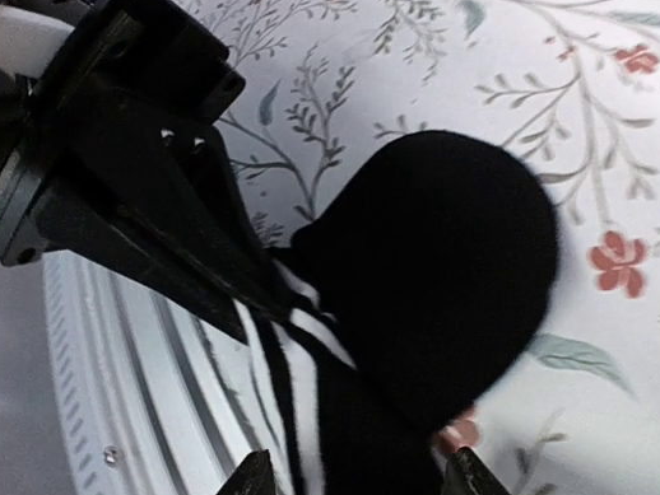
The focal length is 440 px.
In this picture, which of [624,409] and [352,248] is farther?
[352,248]

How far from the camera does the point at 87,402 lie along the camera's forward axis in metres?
0.201

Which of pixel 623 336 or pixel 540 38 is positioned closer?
pixel 623 336

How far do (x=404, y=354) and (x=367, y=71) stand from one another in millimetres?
120

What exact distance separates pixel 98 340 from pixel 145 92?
0.496ft

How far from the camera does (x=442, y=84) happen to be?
0.151 metres

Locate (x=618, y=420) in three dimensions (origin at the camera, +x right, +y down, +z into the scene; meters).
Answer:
(0.069, 0.042, 0.083)

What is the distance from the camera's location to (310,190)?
167mm

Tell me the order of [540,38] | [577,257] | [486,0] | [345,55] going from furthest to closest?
1. [345,55]
2. [486,0]
3. [540,38]
4. [577,257]

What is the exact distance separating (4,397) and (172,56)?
336 millimetres

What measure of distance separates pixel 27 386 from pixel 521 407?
32.2 centimetres

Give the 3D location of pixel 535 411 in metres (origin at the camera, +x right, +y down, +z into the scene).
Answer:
(0.052, 0.042, 0.096)

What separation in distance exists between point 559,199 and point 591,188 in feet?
0.033

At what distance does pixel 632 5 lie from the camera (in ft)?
0.381

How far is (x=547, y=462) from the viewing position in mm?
89

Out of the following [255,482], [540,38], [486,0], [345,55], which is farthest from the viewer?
[345,55]

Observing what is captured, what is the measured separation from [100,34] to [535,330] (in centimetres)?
14.5

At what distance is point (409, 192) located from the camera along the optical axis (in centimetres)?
13.6

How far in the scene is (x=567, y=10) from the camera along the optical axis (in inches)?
5.17

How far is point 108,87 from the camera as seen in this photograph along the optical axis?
10.1 centimetres

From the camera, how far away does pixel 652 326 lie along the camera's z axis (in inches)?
3.39

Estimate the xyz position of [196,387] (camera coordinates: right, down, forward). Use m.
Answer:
(-0.054, 0.056, 0.163)

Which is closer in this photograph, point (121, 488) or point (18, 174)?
point (18, 174)
